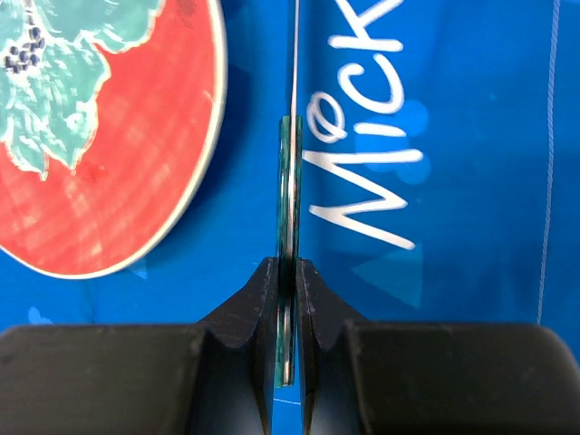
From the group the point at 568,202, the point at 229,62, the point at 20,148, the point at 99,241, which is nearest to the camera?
the point at 568,202

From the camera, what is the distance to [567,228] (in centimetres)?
14.0

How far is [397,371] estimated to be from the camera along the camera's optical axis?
3.1 cm

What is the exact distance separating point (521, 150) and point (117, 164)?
0.20m

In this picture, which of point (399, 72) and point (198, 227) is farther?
point (198, 227)

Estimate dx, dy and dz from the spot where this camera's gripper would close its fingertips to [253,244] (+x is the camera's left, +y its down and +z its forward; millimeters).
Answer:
(18, -6, 39)

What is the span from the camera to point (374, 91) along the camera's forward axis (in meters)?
0.16

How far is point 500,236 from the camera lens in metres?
0.15

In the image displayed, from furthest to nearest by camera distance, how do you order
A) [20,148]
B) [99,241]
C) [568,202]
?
[20,148]
[99,241]
[568,202]

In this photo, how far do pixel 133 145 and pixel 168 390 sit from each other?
0.19 metres

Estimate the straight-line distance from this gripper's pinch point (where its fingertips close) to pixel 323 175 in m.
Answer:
0.05

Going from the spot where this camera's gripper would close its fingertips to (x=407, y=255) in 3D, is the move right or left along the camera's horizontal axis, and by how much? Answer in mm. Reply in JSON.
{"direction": "right", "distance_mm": 55}

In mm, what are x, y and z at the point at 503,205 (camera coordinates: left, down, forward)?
(-90, -5, 147)

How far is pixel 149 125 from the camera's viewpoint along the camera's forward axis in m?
0.19

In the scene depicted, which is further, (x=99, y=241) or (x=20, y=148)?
(x=20, y=148)

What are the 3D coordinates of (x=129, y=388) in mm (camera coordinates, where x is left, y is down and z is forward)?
(14, 15, 30)

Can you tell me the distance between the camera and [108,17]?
0.19 m

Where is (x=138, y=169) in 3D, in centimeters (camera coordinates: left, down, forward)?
(8.1, -2.5, 19.5)

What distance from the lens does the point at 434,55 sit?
14.9cm

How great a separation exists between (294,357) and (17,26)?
0.25 meters

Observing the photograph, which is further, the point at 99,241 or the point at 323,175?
the point at 99,241

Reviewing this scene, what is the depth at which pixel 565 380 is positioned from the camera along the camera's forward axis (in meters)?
0.03

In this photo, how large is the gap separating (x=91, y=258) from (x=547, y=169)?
0.739 ft

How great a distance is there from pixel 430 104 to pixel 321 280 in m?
0.09

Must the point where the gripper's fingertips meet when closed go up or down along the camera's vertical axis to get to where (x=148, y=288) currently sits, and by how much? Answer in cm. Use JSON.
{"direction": "down", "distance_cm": 2.3}

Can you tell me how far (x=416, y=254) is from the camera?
16.1cm

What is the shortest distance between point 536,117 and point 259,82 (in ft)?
0.40
